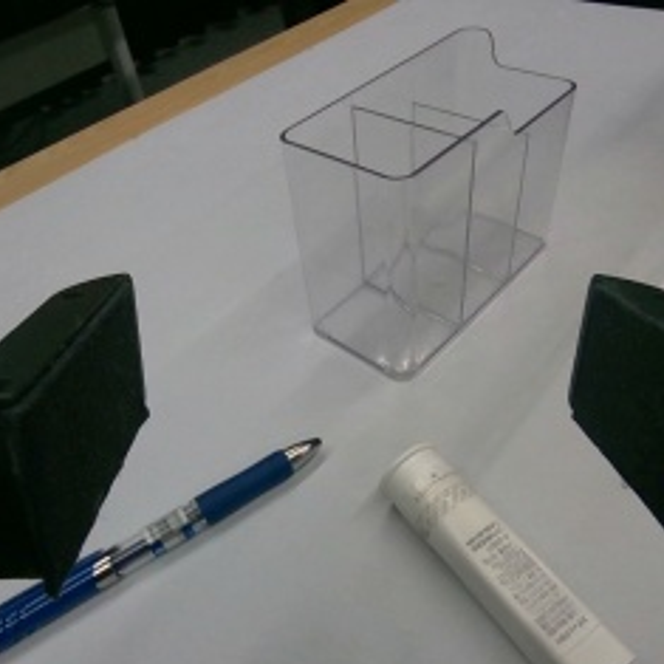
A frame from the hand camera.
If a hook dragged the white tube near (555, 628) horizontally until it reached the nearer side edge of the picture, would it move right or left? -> right
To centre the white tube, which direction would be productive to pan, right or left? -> right
